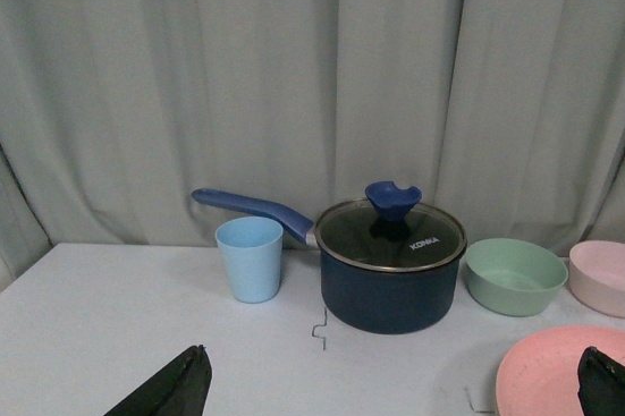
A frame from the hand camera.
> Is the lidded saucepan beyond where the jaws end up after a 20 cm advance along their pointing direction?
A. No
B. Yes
B.
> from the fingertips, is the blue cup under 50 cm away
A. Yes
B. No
A.
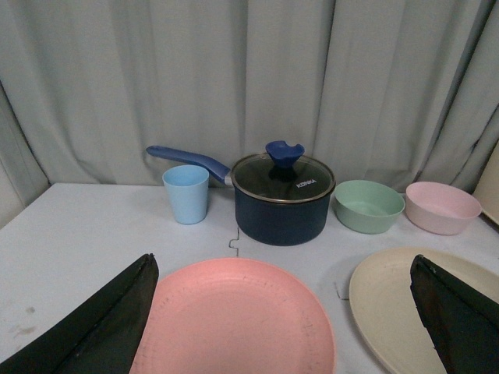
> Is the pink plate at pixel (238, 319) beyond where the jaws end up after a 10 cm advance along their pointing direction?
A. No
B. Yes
B.
